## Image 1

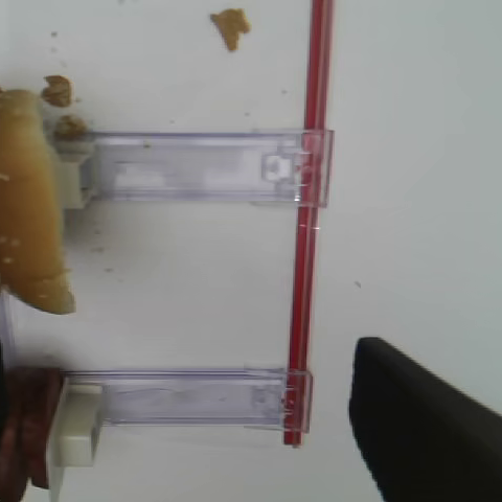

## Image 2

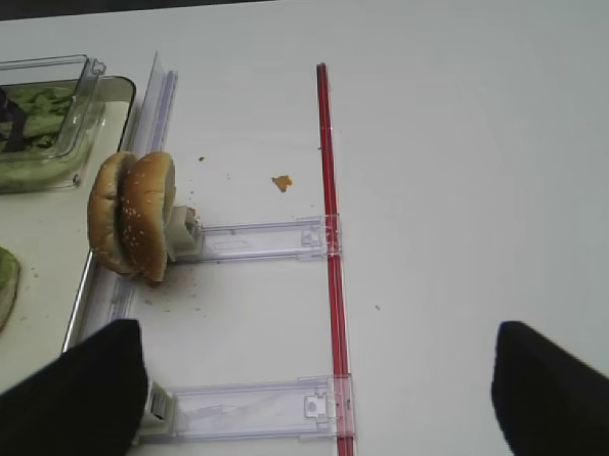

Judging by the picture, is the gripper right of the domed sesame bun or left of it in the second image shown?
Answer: Right.
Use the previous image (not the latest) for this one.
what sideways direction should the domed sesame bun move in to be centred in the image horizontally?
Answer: Right.
